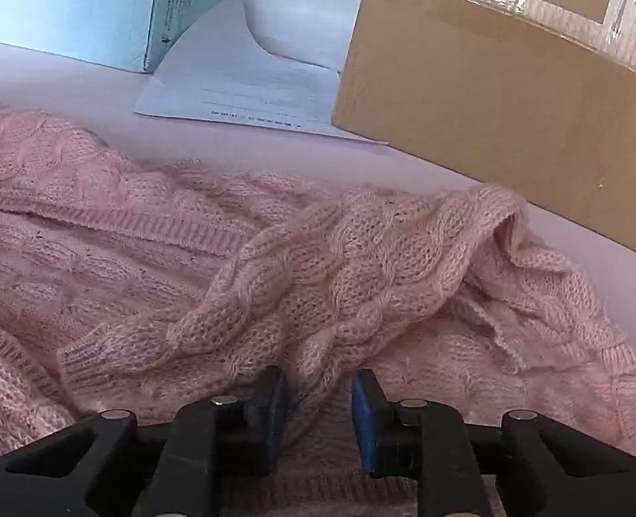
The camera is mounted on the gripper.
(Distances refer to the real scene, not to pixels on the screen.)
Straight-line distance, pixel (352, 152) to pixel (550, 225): seventeen centimetres.
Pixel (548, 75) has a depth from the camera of thirty-four centimetres.
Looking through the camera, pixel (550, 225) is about thirty-seven centimetres away.
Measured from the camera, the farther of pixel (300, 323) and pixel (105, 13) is pixel (105, 13).
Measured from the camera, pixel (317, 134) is forty centimetres away.
